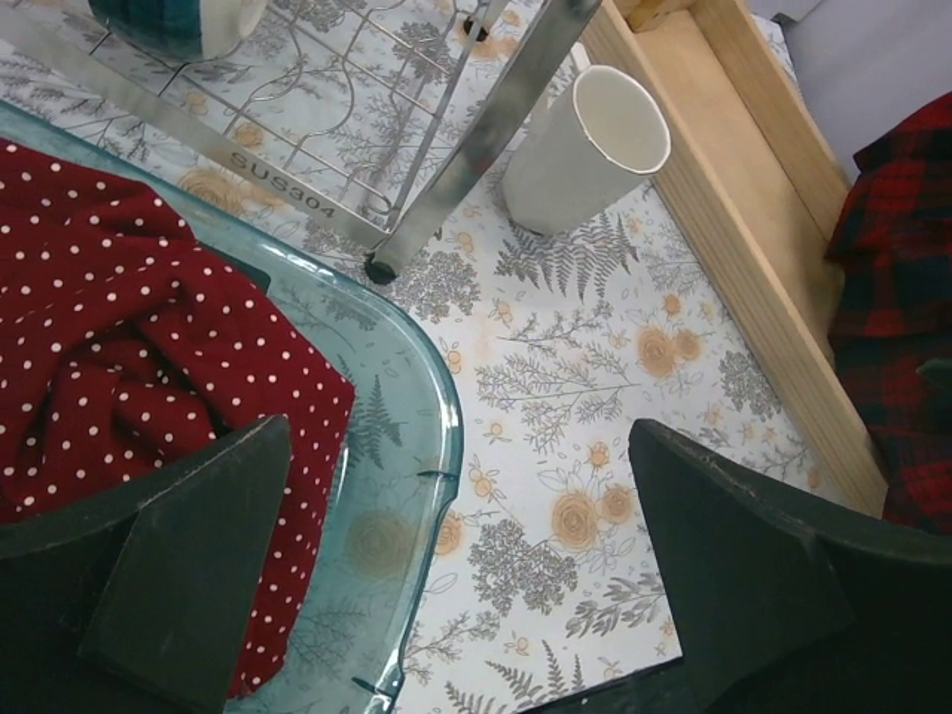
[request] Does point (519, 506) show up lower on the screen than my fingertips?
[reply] yep
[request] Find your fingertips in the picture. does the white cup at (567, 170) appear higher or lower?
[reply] higher
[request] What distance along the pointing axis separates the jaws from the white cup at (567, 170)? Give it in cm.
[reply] 26.9
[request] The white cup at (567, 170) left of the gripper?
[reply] nope
